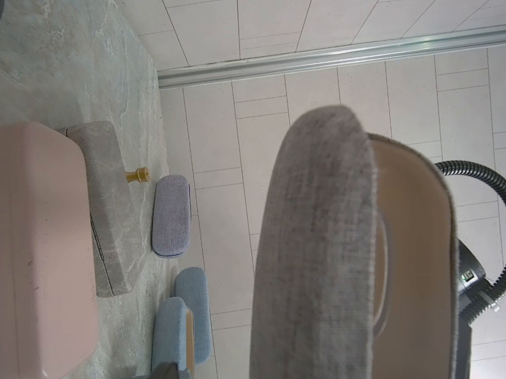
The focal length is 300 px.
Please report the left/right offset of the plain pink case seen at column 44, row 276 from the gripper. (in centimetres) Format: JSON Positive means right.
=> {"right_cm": -12.5}
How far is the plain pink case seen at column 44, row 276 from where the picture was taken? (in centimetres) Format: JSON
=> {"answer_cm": 18.2}
